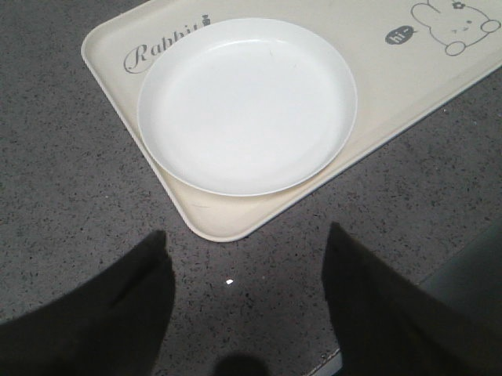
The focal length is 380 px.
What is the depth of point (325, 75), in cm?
34.2
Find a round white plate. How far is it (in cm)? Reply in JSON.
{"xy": [247, 106], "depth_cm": 33.7}
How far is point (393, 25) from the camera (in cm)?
36.9
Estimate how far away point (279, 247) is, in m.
0.279
